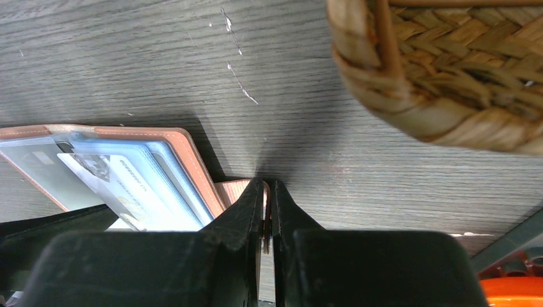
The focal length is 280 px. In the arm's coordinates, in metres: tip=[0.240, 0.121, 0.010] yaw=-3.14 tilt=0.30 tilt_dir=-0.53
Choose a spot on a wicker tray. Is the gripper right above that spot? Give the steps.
Wicker tray: at (440, 59)
Where the gripper would land: (268, 183)
Gap right in the picture ≈ 0.048 m
Gap up in the picture ≈ 0.089 m
Picture right, in the arm's axes = (cos(yaw), sin(yaw)) = (cos(-3.14), sin(-3.14)) = (-1.000, -0.002)
Picture up, in the arm's axes = (-sin(yaw), cos(yaw)) = (0.002, -1.000)
Move = gap right × picture right + gap up × picture up = 0.048 × (-1.000, -0.002) + 0.089 × (0.002, -1.000) = (-0.048, -0.089) m
Target = tip + move = (0.240, 0.121) + (-0.048, -0.089) = (0.192, 0.032) m
Distance to move = √((-0.048)² + (-0.089)²) = 0.101 m
Lined up (within 0.02 m)? 0.101 ≥ 0.02, so no
